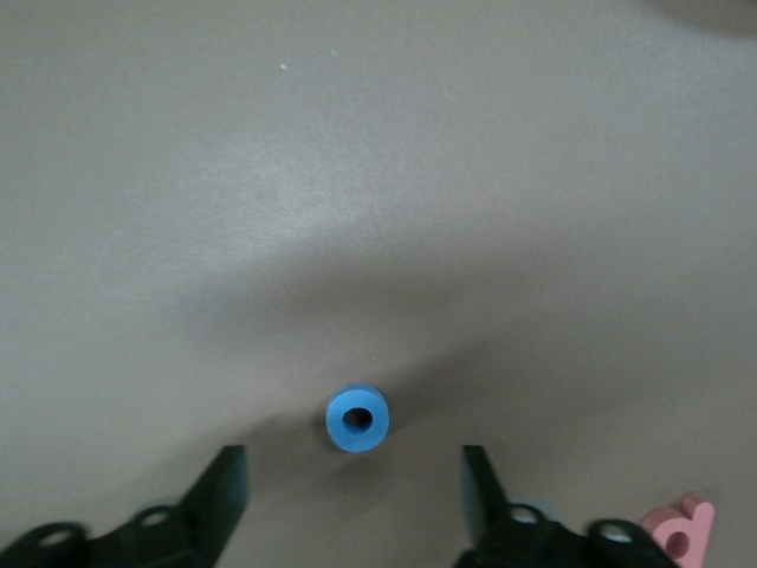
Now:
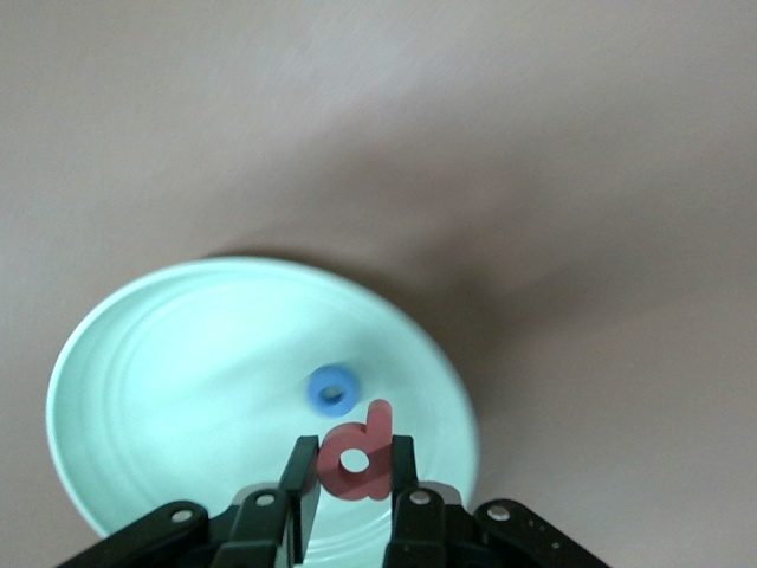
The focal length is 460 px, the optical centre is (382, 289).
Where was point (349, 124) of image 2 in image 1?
[67, 439]
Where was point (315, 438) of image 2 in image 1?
on the gripper
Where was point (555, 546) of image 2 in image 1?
on the gripper
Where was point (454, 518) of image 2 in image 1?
on the gripper
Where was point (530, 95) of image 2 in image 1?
[254, 419]
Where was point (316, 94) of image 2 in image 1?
[33, 409]
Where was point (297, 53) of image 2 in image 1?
[14, 371]
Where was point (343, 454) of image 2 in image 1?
moved
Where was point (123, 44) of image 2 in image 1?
out of view
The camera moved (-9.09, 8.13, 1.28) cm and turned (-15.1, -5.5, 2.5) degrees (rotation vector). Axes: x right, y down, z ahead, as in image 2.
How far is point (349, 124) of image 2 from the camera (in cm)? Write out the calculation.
In image 1: (67, 439)
Lens distortion: small
Without the rotation = (67, 439) rotated by (15.1, 5.5, -2.5) degrees = (145, 319)
Disparity in x = 145 - 349 = -204 px
Pixels from centre = 145 - 382 = -237 px
Depth = (focal length * move right - pixels from centre * move ahead) / disparity = (460 * (-9.09) - (-237) * 1.28) / (-204) = (-4181.4 - (-303.36)) / (-204) = -3878.04 / (-204) = 19.0 cm
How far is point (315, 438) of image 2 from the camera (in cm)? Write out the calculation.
In image 1: it moves with the camera, so can't triangulate
Depth ~ 15.7 cm
